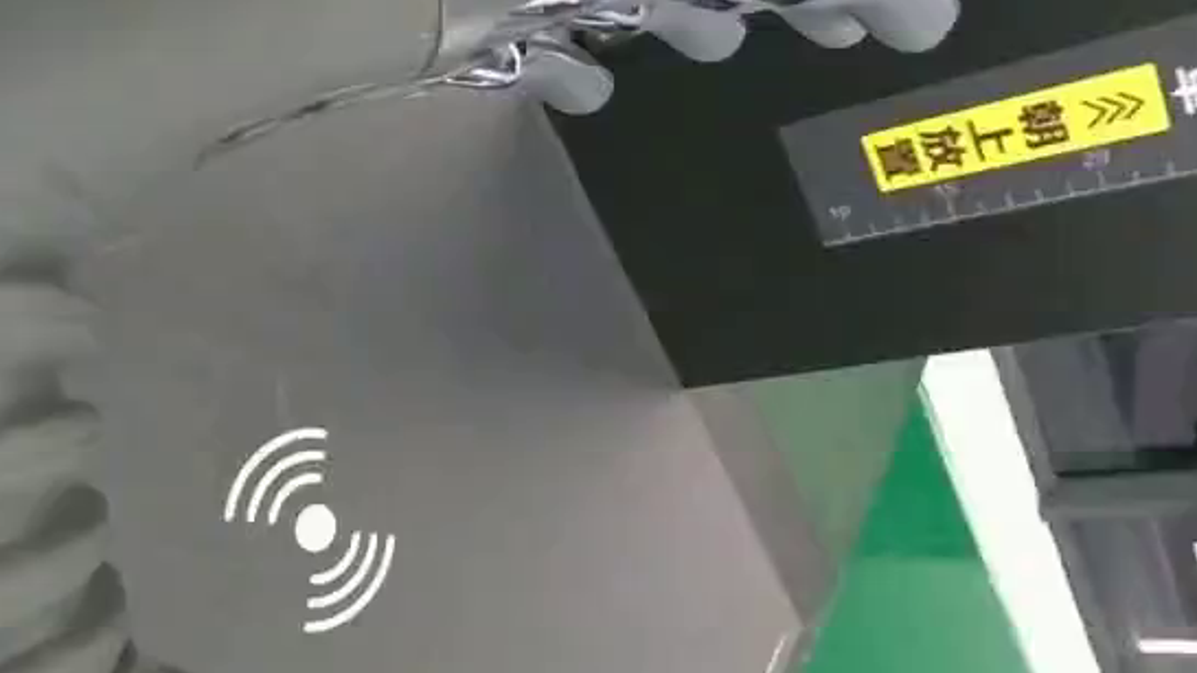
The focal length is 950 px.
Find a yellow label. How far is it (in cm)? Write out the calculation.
Position in the image: (1011, 126)
Edge pixels: (869, 168), (1165, 94)
Span in pixels = sqrt((1165 - 869)^2 + (168 - 94)^2) = 305 px
Physical span: about 8.8 cm
Depth = focal length * physical span / span in pixels = 950 * 8.8 / 305 = 27.4 cm
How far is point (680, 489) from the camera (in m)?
0.38
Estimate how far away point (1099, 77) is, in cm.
26.3
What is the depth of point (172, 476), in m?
0.22
